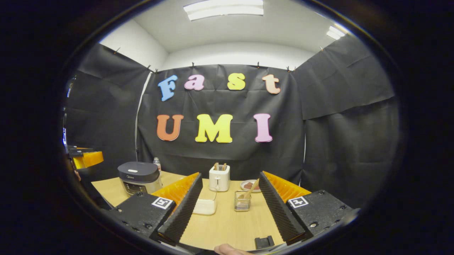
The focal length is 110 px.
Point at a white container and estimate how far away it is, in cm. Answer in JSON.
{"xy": [204, 206], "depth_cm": 39.7}
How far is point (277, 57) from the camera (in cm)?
128.5
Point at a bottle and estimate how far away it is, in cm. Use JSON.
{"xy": [157, 162], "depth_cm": 72.2}
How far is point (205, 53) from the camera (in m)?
1.368
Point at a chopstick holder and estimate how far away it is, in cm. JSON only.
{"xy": [242, 201], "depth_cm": 40.8}
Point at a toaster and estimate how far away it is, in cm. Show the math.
Pixel: (219, 178)
Opposite edges: (208, 176), (230, 177)
Apparent size = √((230 - 208)² + (177 - 176)²) = 22 px
Actual size ≈ 13.4 cm
Depth = focal length · actual size / apparent size = 110 · 13.4 / 22 = 67.0 cm
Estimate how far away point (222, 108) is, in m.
1.127
